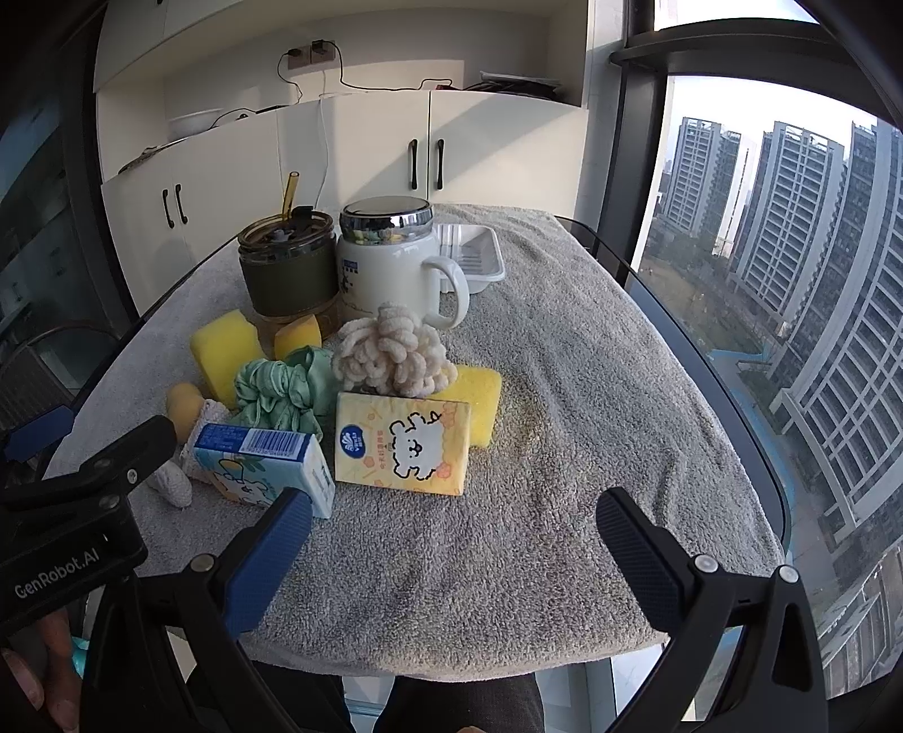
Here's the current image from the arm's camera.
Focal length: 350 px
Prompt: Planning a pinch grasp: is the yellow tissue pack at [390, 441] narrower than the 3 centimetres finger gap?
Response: No

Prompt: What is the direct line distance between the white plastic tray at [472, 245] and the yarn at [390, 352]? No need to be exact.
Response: roughly 38 centimetres

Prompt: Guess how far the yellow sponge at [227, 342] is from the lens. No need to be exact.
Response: I'd say 21 centimetres.

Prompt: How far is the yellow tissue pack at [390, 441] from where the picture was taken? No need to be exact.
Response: Estimated at 18 centimetres.

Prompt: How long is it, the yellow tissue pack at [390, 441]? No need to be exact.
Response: 7 centimetres.

